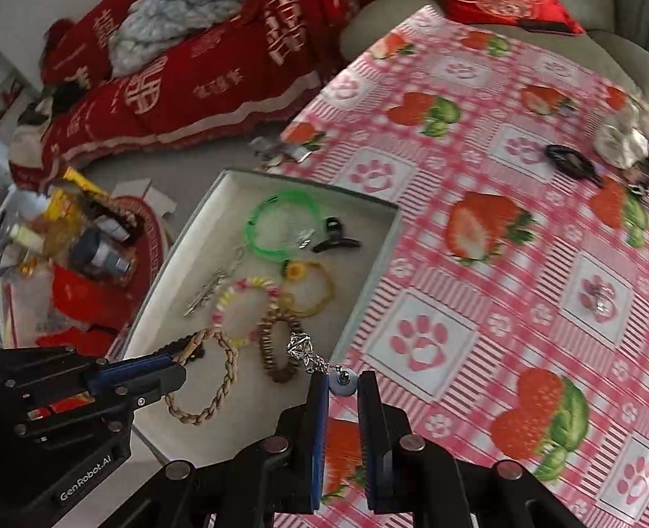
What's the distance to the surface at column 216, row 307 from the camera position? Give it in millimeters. 297
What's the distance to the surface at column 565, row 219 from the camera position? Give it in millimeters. 246
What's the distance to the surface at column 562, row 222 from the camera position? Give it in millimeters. 246
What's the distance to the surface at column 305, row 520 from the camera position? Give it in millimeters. 204
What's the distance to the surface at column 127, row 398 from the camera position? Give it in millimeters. 130
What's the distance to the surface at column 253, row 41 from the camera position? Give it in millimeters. 834
